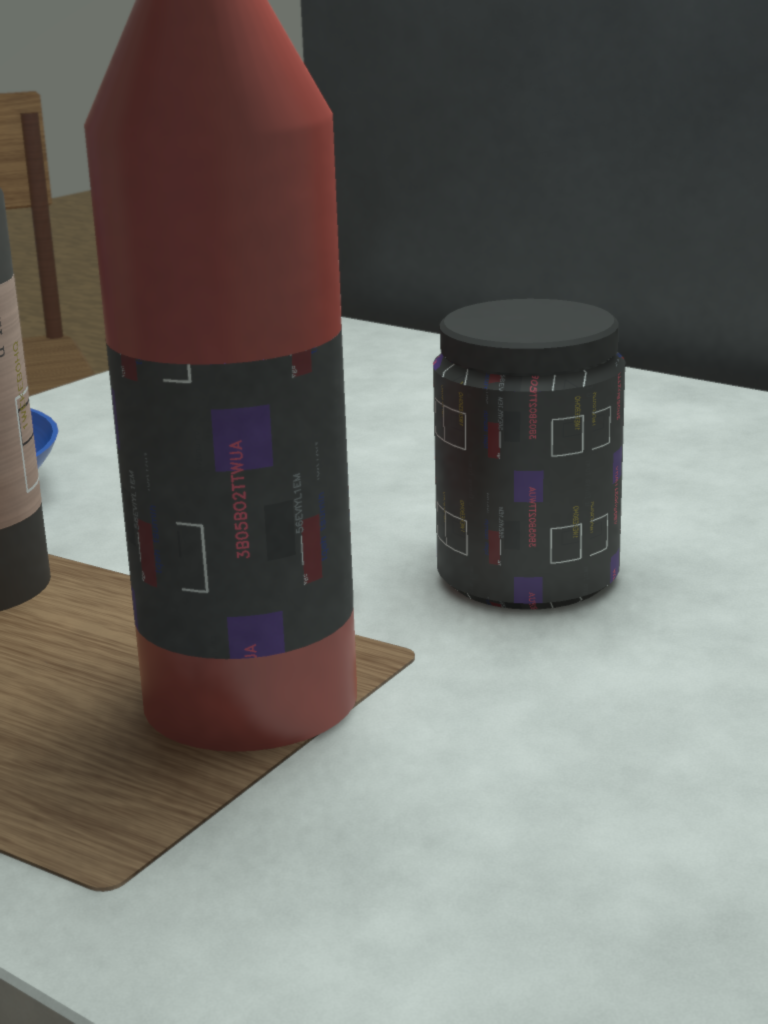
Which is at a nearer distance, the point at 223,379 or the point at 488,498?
the point at 223,379

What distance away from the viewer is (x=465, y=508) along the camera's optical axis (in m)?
0.70

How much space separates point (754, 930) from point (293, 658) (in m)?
0.20

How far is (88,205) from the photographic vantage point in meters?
6.12

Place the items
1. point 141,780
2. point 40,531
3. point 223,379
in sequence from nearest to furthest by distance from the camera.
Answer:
1. point 223,379
2. point 141,780
3. point 40,531

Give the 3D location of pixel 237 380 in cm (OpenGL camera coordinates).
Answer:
(-5.1, 4.6, -54.0)

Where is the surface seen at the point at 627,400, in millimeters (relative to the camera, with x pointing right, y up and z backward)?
(156, 71, -987)

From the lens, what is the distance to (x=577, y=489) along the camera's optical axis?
2.240ft

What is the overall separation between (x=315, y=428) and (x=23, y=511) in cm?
21.2

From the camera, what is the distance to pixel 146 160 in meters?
0.51

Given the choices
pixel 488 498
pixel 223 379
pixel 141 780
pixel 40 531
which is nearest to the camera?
pixel 223 379

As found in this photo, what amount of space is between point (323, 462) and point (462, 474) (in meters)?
0.13

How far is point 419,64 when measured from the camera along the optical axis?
1.13 meters

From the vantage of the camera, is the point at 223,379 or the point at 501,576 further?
the point at 501,576

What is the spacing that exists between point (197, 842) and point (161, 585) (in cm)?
9.7

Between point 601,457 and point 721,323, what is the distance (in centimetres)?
39.2

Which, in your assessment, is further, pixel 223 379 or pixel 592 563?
pixel 592 563

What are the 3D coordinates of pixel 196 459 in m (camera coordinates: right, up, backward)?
(-0.067, 0.019, -0.551)

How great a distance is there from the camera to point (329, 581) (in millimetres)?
588

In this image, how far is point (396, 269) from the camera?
1.20 metres

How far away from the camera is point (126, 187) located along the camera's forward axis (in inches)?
20.55

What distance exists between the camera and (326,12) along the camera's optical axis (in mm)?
1166

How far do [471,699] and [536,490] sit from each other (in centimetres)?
10.3
